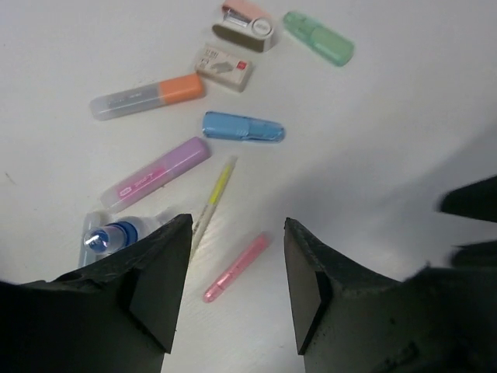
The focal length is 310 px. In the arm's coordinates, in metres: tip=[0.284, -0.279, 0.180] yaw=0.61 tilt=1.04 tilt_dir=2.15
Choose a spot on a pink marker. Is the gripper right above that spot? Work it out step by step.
Pink marker: pixel (259, 244)
Spot straight below the gripper: (237, 230)
Offset right in the image ≈ 0.022 m
Offset up in the image ≈ -0.014 m
Image right, in the arm's axes = (cos(yaw), sin(yaw)) = (cos(0.61), sin(0.61)) = (0.820, 0.573)
Image up, in the arm's axes = (-sin(yaw), cos(yaw)) = (-0.573, 0.820)
Move = offset right · image right + offset up · image up = 0.022 · (0.820, 0.573) + (-0.014) · (-0.573, 0.820) = (0.026, 0.001) m
Target = tip + move = (0.284, -0.279) + (0.026, 0.001) = (0.310, -0.278) m
Length of the move = √(0.026² + 0.001²) = 0.026 m
Lined up (within 0.02 m)? 0.026 ≥ 0.02, so no
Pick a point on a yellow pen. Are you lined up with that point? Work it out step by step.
Yellow pen: pixel (200, 225)
Spot straight below the gripper: (237, 230)
Offset right in the image ≈ -0.038 m
Offset up in the image ≈ 0.005 m
Image right, in the arm's axes = (cos(yaw), sin(yaw)) = (cos(0.61), sin(0.61)) = (0.820, 0.573)
Image up, in the arm's axes = (-sin(yaw), cos(yaw)) = (-0.573, 0.820)
Move = offset right · image right + offset up · image up = -0.038 · (0.820, 0.573) + 0.005 · (-0.573, 0.820) = (-0.034, -0.018) m
Target = tip + move = (0.284, -0.279) + (-0.034, -0.018) = (0.250, -0.297) m
Length of the move = √((-0.034)² + (-0.018)²) = 0.038 m
Lined up (within 0.02 m)? 0.038 ≥ 0.02, so no
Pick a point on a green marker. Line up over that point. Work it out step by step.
Green marker: pixel (323, 40)
Spot straight below the gripper: (237, 230)
Offset right in the image ≈ 0.091 m
Offset up in the image ≈ 0.204 m
Image right, in the arm's axes = (cos(yaw), sin(yaw)) = (cos(0.61), sin(0.61)) = (0.820, 0.573)
Image up, in the arm's axes = (-sin(yaw), cos(yaw)) = (-0.573, 0.820)
Move = offset right · image right + offset up · image up = 0.091 · (0.820, 0.573) + 0.204 · (-0.573, 0.820) = (-0.042, 0.219) m
Target = tip + move = (0.284, -0.279) + (-0.042, 0.219) = (0.242, -0.060) m
Length of the move = √((-0.042)² + 0.219²) = 0.223 m
Lined up before moving (within 0.02 m)? 0.223 ≥ 0.02, so no
